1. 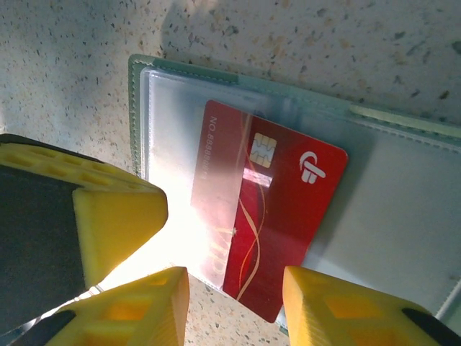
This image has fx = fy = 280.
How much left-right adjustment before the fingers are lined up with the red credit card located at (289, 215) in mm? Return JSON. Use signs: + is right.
{"right_mm": 19}

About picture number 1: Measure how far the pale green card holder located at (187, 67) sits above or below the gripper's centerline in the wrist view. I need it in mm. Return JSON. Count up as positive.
{"up_mm": 60}

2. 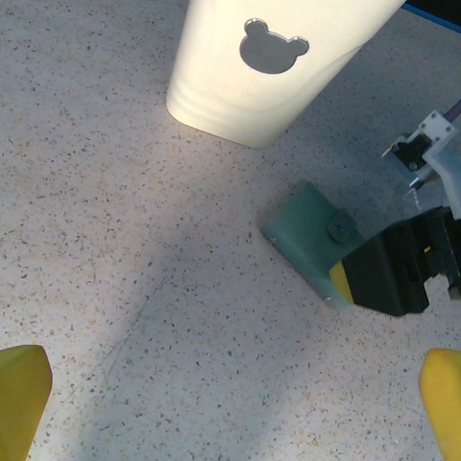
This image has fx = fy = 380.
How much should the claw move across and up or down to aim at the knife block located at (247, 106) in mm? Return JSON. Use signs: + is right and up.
{"right_mm": 10, "up_mm": 22}

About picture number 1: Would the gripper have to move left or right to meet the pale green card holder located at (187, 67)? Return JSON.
{"result": "left"}

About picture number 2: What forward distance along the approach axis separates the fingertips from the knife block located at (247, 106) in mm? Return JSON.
{"result_mm": 264}

